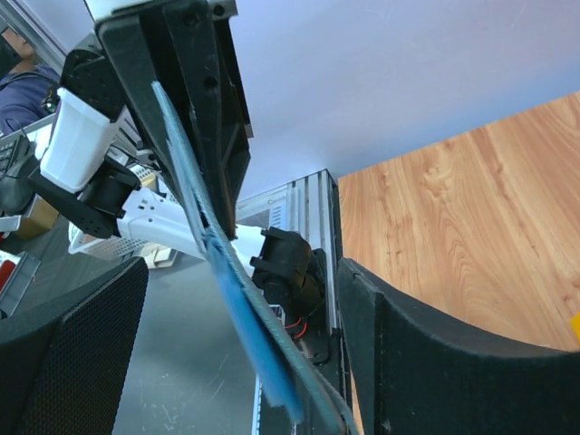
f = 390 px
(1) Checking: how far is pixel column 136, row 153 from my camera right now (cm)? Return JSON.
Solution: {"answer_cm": 73.6}
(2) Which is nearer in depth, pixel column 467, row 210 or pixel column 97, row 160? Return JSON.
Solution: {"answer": "pixel column 97, row 160"}
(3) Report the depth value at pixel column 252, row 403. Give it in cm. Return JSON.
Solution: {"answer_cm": 54.6}
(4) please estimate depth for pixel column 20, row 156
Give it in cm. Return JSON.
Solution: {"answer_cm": 59.5}
